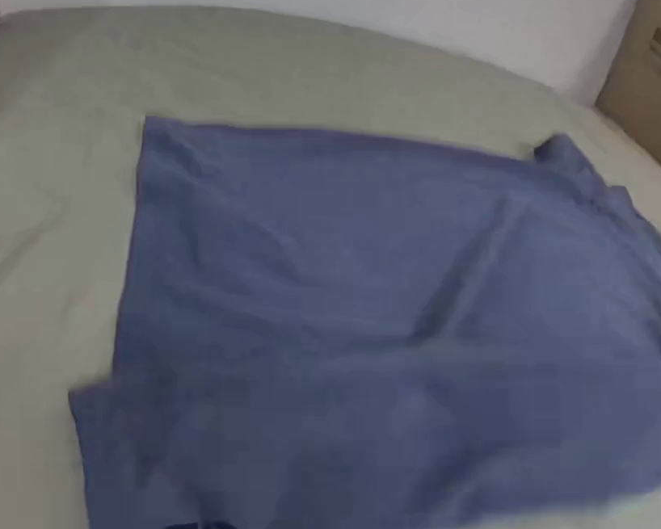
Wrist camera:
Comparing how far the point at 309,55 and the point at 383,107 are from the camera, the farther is the point at 309,55.
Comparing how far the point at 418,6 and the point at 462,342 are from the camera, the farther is the point at 418,6.
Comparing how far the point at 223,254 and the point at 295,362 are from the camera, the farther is the point at 223,254.
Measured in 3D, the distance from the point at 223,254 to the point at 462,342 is 15.7 cm.
